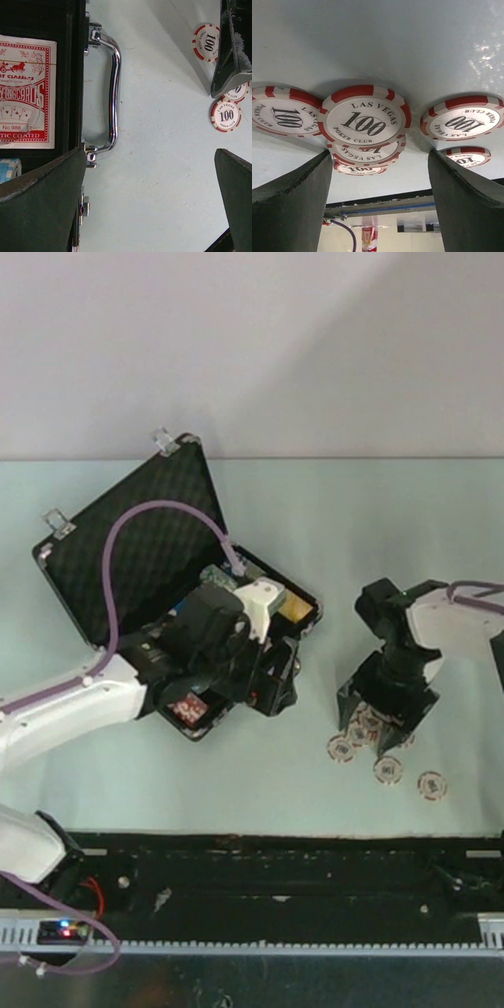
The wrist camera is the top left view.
the red card deck located at x=9, y=89 left/right from fingers: 109mm left
the red card deck located at x=9, y=89 ahead of fingertips along the gripper's axis: 53mm
